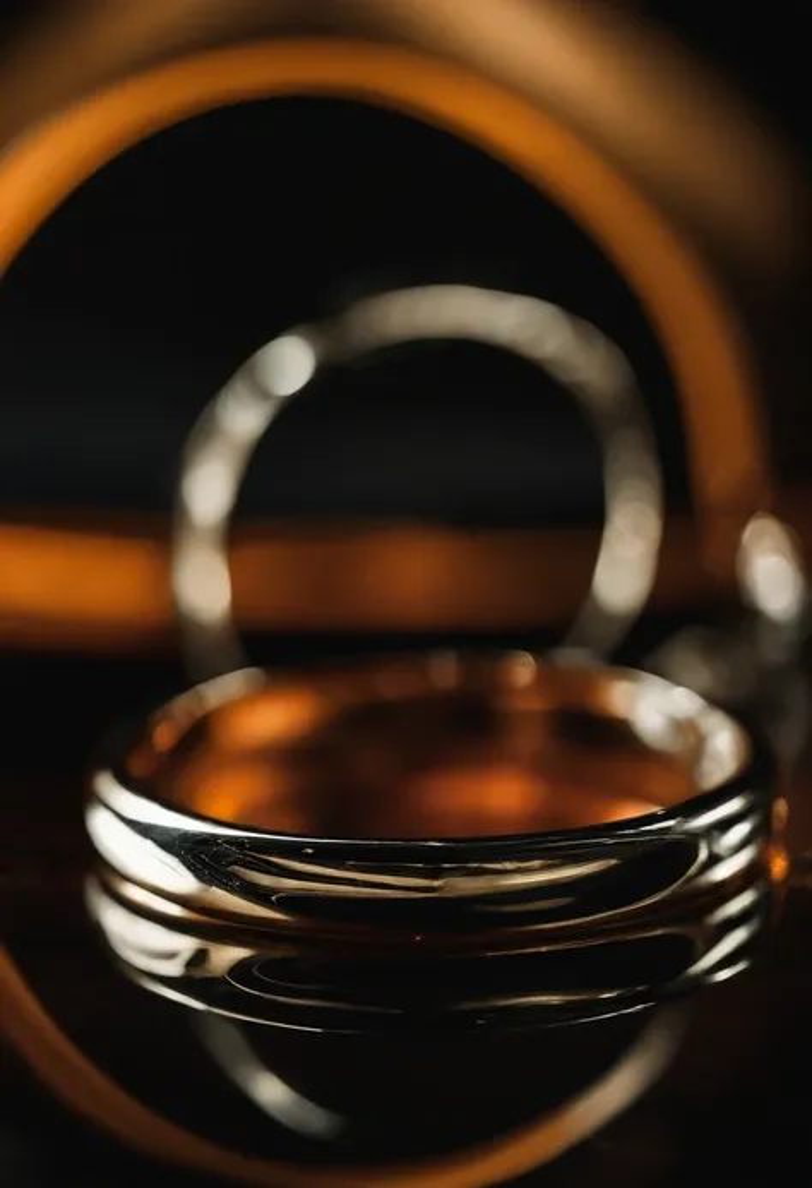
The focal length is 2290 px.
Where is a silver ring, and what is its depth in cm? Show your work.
Location: (435, 864)
Endpoints: (86, 808), (770, 808)
Size in pixels = 770 - 86 = 684 px
Actual size ≈ 2.1 cm
Depth = focal length · actual size / size in pixels = 2290 · 2.1 / 684 = 7.0 cm
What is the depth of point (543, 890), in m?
0.067
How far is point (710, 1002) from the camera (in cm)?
6.7
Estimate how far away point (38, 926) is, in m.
0.073
